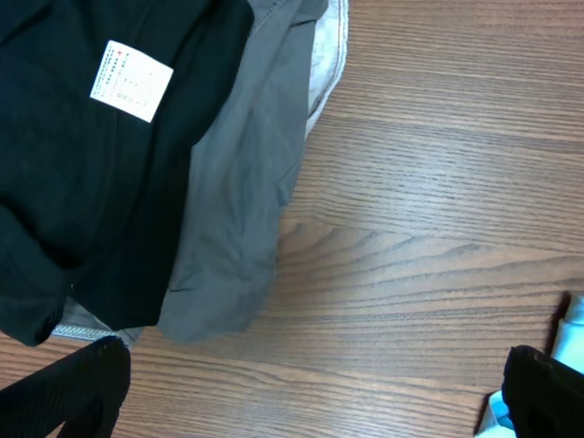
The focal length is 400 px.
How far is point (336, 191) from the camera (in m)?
0.324
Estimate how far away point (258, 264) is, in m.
0.285
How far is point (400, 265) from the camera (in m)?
0.326
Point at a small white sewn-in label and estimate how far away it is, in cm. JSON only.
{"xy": [132, 77], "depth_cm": 17.2}
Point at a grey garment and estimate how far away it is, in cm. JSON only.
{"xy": [246, 158], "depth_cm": 23.9}
